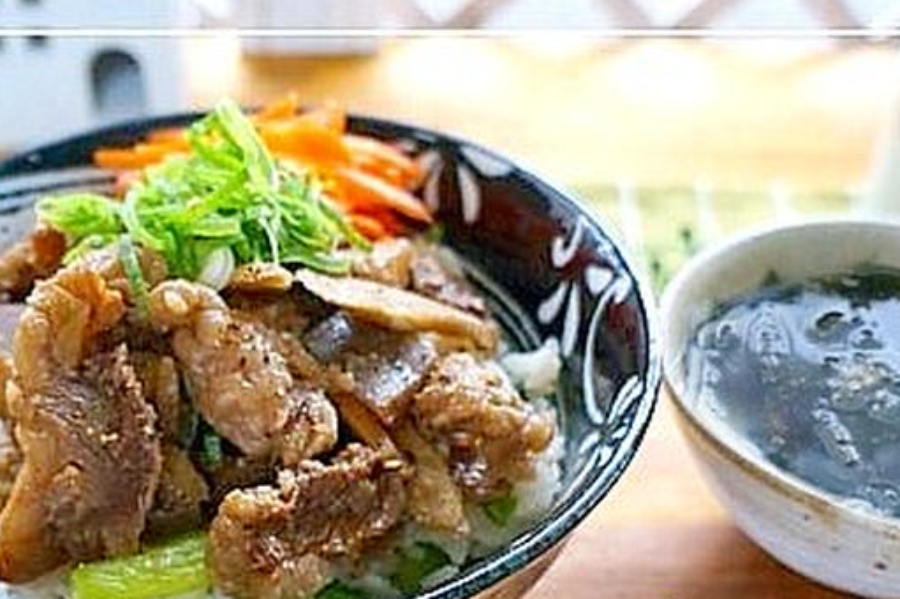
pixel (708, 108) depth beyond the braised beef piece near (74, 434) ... 10 inches
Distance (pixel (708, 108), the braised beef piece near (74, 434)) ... 12 inches
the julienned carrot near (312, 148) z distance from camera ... 24 inches
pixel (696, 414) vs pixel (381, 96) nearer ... Pixel (696, 414)
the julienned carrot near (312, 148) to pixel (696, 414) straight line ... 5 inches
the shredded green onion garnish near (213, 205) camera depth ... 21 inches
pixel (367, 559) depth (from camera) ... 20 inches
